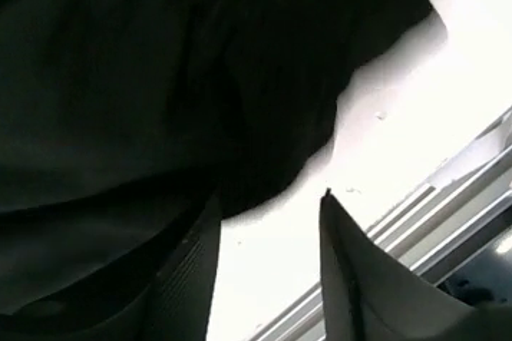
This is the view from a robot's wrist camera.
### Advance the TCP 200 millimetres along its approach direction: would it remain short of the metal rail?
no

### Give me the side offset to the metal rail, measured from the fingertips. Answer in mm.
right by 75 millimetres

